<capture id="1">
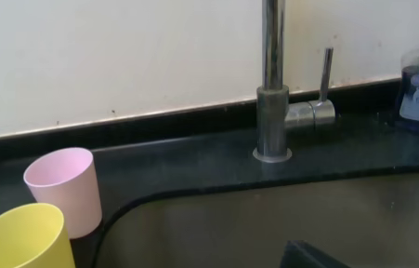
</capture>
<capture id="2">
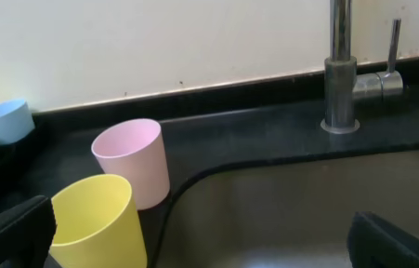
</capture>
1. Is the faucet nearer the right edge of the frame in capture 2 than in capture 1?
Yes
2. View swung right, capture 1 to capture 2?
No
